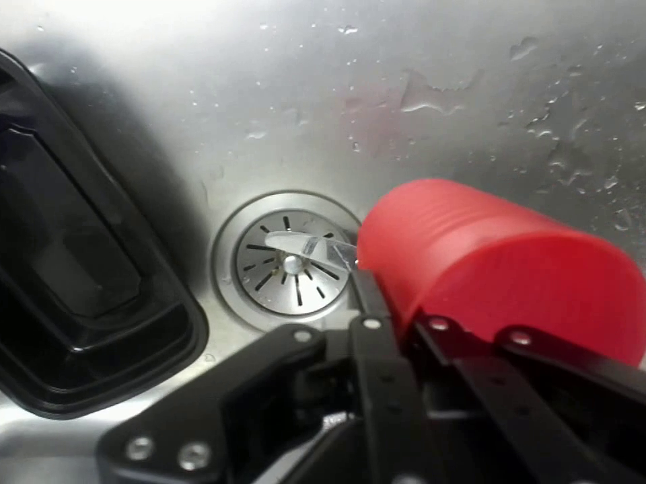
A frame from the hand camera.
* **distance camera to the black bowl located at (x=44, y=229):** 0.323 metres
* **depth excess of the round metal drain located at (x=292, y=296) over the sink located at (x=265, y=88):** 0.065 metres
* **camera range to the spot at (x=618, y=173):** 0.326 metres
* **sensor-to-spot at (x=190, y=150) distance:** 0.312 metres
